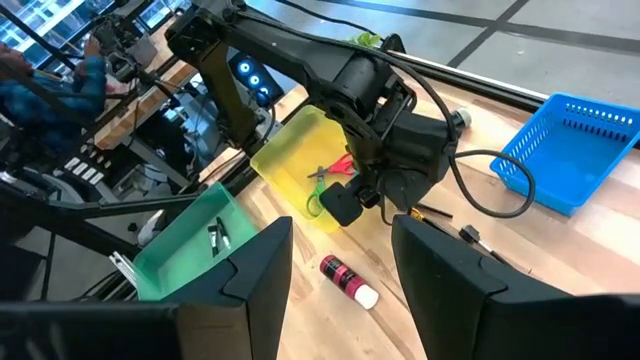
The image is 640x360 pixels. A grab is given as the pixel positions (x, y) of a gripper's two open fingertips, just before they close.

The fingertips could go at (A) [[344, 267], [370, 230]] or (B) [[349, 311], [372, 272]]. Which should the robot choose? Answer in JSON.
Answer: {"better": "B", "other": "finger_hits_object"}

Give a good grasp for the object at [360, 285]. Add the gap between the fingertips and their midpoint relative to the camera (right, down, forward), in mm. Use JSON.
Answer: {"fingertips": [[339, 297], [362, 269]], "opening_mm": 54, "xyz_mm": [49, 160, 493]}

